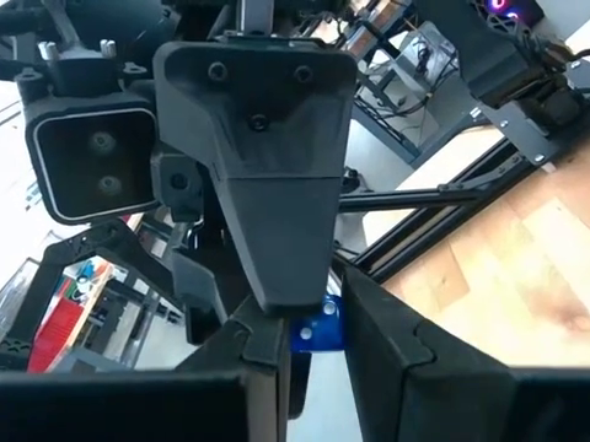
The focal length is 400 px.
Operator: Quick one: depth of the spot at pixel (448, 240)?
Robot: 22.8 inches
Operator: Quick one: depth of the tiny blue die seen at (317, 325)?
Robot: 3.9 inches
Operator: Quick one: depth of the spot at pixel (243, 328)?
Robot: 2.8 inches
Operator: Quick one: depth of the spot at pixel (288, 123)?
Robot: 4.8 inches
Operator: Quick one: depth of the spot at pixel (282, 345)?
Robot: 2.7 inches
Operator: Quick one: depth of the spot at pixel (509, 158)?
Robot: 21.2 inches
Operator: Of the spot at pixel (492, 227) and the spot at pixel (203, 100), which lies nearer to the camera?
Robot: the spot at pixel (203, 100)
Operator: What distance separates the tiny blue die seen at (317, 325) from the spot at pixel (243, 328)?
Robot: 1.3 inches
